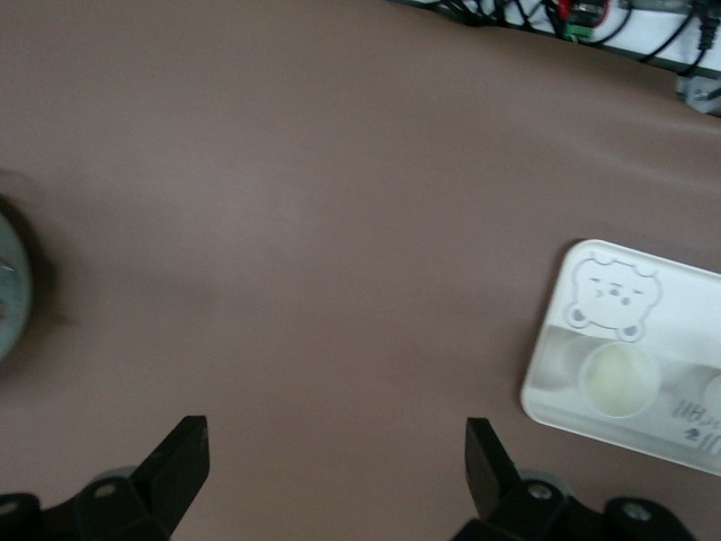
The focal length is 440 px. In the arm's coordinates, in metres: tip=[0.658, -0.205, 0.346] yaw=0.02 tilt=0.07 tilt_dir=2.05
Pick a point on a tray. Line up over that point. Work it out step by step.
Tray: pixel (540, 395)
Where the gripper would land: (365, 320)
Offset right in the picture ≈ 0.200 m
Offset up in the picture ≈ -0.088 m
Picture right, in the arm's axes = (cos(yaw), sin(yaw)) = (cos(0.02), sin(0.02)) = (1.000, 0.020)
Picture up, in the arm's axes = (-sin(yaw), cos(yaw)) = (-0.020, 1.000)
Move = offset right * picture right + offset up * picture up = 0.200 * (1.000, 0.020) + (-0.088) * (-0.020, 1.000) = (0.202, -0.084) m
Goal = tip + move = (0.658, -0.205) + (0.202, -0.084) = (0.860, -0.289) m
Distance to move = sqrt(0.202^2 + (-0.084)^2) = 0.219 m
Lined up before moving (within 0.02 m)? 0.219 >= 0.02, so no
